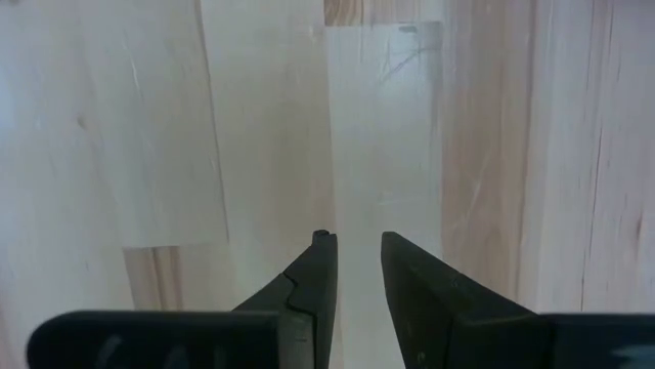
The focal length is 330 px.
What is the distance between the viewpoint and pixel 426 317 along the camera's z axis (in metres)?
0.07

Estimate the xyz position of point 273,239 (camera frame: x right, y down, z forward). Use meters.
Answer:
(-0.022, 0.021, 0.136)

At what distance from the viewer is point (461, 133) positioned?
130 mm

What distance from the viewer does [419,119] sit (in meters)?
0.13

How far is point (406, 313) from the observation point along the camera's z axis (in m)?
0.08

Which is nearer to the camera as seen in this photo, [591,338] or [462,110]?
[591,338]

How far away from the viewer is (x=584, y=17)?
0.12 meters

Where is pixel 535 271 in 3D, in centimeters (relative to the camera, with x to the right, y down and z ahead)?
(9.0, 3.7, 14.4)

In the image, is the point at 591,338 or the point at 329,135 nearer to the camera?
the point at 591,338

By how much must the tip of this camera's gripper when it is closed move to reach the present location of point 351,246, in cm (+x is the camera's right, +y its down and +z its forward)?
(-0.1, 0.6, 2.9)

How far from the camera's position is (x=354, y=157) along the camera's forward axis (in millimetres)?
130

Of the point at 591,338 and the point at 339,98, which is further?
the point at 339,98

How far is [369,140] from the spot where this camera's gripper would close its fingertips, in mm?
42

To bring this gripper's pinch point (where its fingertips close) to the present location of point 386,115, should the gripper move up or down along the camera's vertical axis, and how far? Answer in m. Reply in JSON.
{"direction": "up", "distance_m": 0.046}

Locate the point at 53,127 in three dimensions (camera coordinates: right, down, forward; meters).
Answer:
(-0.103, -0.022, 0.123)

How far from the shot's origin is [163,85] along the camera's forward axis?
122mm

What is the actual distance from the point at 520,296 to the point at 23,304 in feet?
0.69

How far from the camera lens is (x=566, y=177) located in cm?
13.6

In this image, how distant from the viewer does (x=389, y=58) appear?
0.12 metres

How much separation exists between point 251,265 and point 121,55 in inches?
3.65

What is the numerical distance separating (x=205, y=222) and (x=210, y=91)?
51 mm

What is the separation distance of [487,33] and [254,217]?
11.4cm

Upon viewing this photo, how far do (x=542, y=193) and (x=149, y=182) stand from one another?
0.16 meters

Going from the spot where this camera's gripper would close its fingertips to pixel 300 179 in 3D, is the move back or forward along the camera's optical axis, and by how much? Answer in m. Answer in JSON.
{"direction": "forward", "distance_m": 0.022}

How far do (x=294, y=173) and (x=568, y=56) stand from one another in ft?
0.38
